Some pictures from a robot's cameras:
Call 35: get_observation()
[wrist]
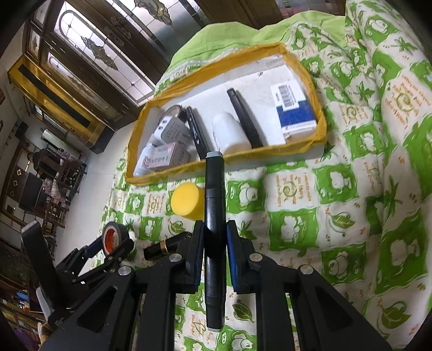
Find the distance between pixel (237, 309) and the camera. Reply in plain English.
The z-distance from the camera to pixel (237, 309) is 119 mm.
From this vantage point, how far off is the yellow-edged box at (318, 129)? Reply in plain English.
The yellow-edged box at (318, 129) lies at roughly 118 mm from the camera.
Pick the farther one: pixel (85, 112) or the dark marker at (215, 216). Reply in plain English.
Between pixel (85, 112) and the dark marker at (215, 216), the greater distance from the camera belongs to pixel (85, 112).
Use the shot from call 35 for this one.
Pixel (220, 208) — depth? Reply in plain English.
Looking through the camera, pixel (220, 208) is about 113 mm away.
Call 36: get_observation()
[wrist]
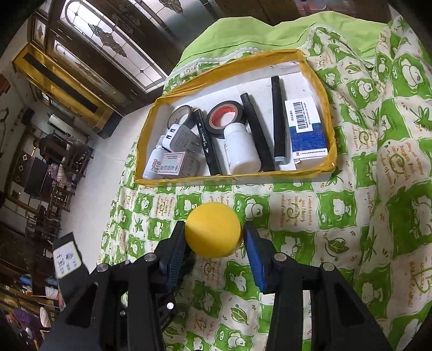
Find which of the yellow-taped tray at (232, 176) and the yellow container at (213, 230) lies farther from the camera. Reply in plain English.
Of the two, the yellow-taped tray at (232, 176) and the yellow container at (213, 230), the farther is the yellow-taped tray.
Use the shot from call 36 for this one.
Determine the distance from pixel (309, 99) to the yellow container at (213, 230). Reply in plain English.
Measured point to point, pixel (309, 99) and the yellow container at (213, 230) are 164 mm apart.
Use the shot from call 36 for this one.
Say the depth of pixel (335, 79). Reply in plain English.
The camera sees pixel (335, 79) at a depth of 146 mm.
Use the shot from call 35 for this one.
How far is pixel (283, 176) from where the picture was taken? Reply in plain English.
From where the picture was taken, pixel (283, 176) is about 154 mm away.
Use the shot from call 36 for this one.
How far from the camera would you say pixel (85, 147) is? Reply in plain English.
The distance between the lens and pixel (85, 147) is 2580 mm.
